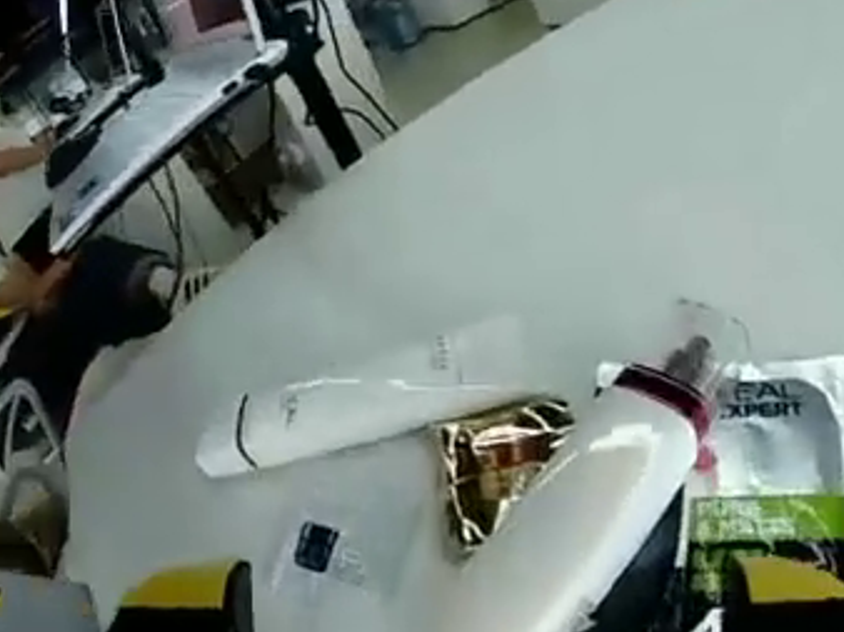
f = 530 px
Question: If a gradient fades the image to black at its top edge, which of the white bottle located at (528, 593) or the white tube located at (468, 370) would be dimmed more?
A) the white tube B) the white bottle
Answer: A)

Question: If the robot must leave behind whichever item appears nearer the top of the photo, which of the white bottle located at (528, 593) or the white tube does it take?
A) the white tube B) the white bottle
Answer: B)

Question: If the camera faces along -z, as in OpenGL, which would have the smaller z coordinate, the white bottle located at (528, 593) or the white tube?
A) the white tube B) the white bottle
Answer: A)

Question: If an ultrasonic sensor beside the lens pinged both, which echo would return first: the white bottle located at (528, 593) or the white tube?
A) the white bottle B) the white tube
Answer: A)

